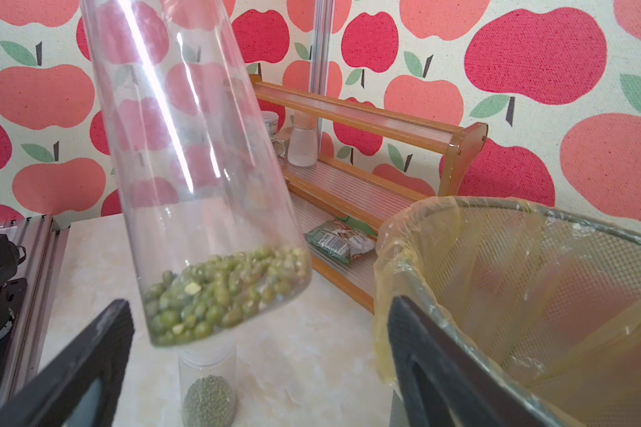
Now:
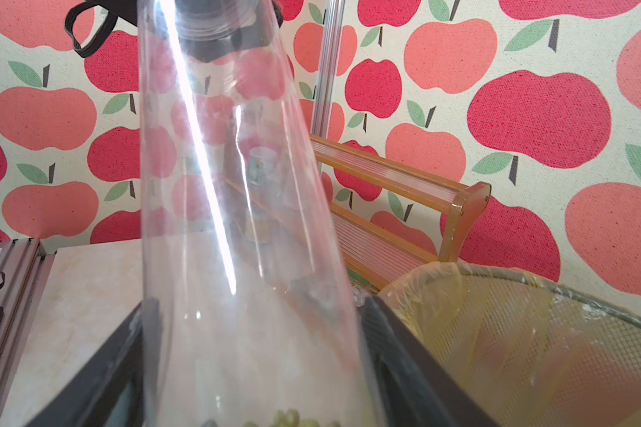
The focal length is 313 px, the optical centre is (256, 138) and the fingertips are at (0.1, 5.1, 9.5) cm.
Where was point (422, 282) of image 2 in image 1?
[422, 215]
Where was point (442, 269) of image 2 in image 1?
[441, 202]
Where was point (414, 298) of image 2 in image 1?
[414, 228]
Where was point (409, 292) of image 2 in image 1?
[409, 223]
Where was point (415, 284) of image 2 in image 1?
[415, 216]
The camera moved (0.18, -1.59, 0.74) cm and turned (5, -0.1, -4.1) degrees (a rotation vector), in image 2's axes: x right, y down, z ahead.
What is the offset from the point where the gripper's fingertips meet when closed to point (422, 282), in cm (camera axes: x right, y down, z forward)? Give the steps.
Match in image 1: (422, 215)
Lens distortion: small, but non-square pixels can throw off triangulation
Depth by eye ≈ 27.2 cm
Right of the camera ≈ 14.5 cm
Down from the camera ≈ 11.7 cm
From the fingertips = (right, down, depth) - fingertips = (14.5, 11.7, 27.2) - (0.1, 5.1, 9.5) = (14.4, 6.6, 17.7) cm
Between the fingers? no
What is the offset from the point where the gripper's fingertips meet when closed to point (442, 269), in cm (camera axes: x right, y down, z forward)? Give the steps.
Match in image 1: (441, 202)
Lens distortion: small, but non-square pixels can throw off triangulation
Depth by eye ≈ 28.7 cm
Right of the camera ≈ 17.1 cm
Down from the camera ≈ 11.2 cm
From the fingertips = (right, down, depth) - fingertips = (17.1, 11.2, 28.7) - (0.1, 5.1, 9.5) = (17.0, 6.1, 19.2) cm
Between the fingers? no
